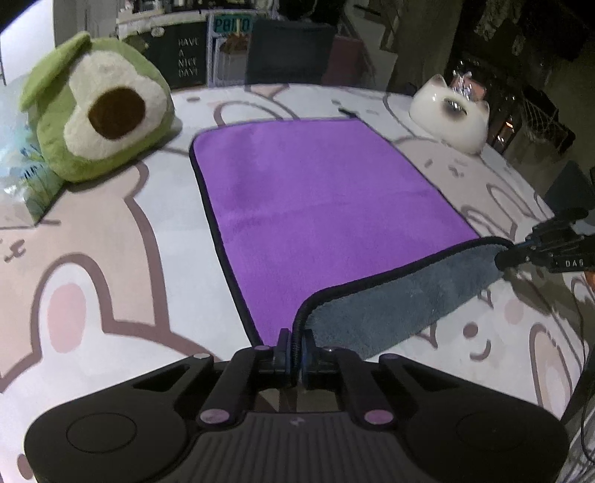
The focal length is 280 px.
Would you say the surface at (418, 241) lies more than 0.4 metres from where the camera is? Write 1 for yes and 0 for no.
0
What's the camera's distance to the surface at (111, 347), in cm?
around 16.1 centimetres
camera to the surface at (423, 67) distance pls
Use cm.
around 214.9 centimetres
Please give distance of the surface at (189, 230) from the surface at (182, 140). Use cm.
around 16.2 centimetres
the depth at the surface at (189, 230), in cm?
around 22.9 centimetres
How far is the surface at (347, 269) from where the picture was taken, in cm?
around 22.7 centimetres
